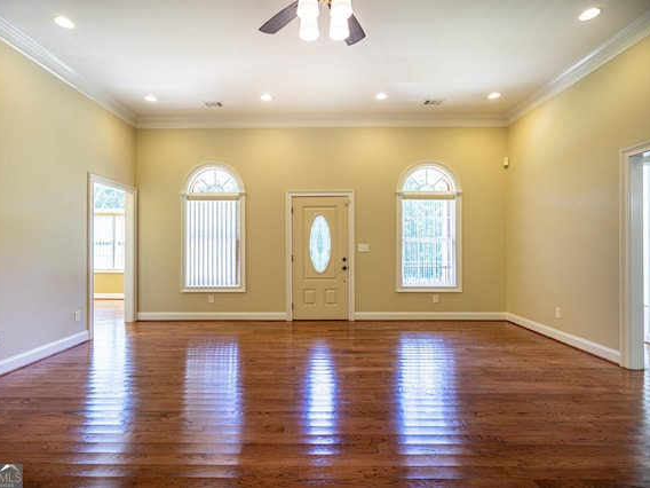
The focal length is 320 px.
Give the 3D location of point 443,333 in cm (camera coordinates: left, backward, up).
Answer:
(-168, -459, -128)

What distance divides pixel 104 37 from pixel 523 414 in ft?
16.8

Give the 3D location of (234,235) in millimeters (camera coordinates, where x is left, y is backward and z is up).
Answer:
(1566, -5396, 146)

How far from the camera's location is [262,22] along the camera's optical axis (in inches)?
120

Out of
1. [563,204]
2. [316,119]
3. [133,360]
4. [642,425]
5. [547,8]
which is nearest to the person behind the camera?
[642,425]

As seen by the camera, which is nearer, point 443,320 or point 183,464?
point 183,464

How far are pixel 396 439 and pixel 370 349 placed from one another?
70.6 inches

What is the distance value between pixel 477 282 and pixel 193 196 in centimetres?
502

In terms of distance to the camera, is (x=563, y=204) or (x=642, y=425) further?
(x=563, y=204)

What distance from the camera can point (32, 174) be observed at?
3.37m

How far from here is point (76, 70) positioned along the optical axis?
3.82 m

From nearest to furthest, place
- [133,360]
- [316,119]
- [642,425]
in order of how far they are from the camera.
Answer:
[642,425] → [133,360] → [316,119]

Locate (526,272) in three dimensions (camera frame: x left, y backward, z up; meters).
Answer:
(-3.07, -4.94, -0.43)

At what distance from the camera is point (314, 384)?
2.88 m

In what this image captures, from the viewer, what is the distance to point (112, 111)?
4.69 metres

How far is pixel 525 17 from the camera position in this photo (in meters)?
3.07

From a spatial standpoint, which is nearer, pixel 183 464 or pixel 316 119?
pixel 183 464

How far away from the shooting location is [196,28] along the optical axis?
3.11 meters

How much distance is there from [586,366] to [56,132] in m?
6.47

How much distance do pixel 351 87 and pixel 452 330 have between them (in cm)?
376

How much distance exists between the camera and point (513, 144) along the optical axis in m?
5.27

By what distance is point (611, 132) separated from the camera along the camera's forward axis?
3.49 meters

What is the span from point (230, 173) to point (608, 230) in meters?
5.15
